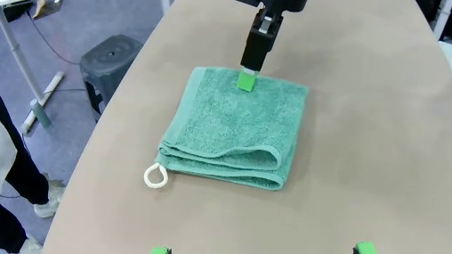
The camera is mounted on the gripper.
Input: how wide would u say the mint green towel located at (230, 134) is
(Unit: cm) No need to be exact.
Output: Around 17 cm.
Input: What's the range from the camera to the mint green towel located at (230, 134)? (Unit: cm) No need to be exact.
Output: Around 42 cm.
